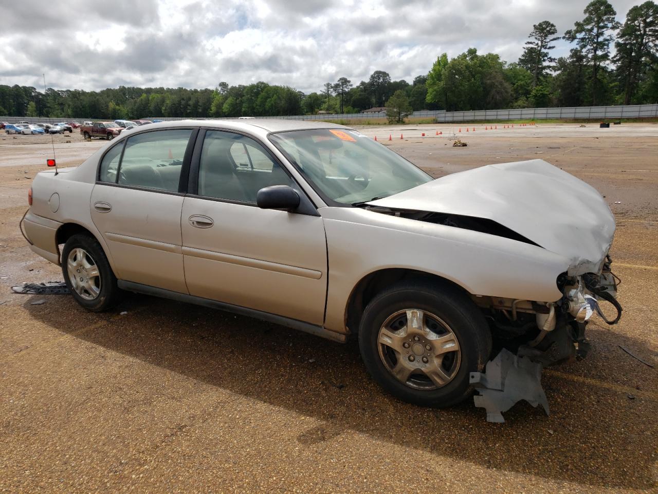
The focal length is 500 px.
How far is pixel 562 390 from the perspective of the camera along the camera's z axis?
10.1 ft

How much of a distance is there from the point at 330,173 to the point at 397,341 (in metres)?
1.25

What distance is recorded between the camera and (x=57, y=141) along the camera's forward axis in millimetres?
45125

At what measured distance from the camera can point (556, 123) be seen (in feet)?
200

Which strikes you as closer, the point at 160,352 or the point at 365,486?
the point at 365,486

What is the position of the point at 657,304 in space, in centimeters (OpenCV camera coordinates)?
(286, 50, 436)

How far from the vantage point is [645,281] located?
4.96 meters

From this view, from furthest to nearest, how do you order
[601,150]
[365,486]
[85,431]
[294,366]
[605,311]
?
[601,150], [605,311], [294,366], [85,431], [365,486]

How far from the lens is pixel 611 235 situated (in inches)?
125

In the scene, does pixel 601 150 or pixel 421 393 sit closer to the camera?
pixel 421 393

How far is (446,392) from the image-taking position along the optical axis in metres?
2.81

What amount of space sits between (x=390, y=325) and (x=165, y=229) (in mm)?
1864

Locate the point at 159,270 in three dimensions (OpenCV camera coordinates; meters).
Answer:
(-1.30, 0.18, 3.86)

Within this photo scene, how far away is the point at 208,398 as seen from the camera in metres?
3.11

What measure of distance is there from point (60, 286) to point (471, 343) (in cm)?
439

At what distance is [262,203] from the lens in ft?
10.0

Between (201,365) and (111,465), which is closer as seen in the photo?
(111,465)

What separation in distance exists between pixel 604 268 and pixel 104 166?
3.97m

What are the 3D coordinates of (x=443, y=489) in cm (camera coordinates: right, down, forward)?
(52, 110, 229)

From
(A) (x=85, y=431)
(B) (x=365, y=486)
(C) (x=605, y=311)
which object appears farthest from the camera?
(C) (x=605, y=311)

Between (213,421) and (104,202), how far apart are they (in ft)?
7.22

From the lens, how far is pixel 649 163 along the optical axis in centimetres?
1498

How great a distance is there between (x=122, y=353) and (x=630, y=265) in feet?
17.0
